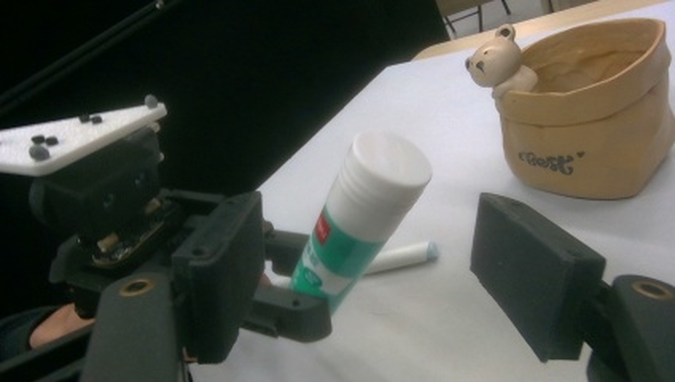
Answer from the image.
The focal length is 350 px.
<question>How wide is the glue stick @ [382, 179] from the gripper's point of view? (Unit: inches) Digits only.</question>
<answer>0.9</answer>
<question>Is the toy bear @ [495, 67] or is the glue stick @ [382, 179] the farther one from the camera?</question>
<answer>toy bear</answer>
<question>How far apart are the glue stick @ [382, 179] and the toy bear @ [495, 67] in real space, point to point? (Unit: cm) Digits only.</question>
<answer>13.3</answer>
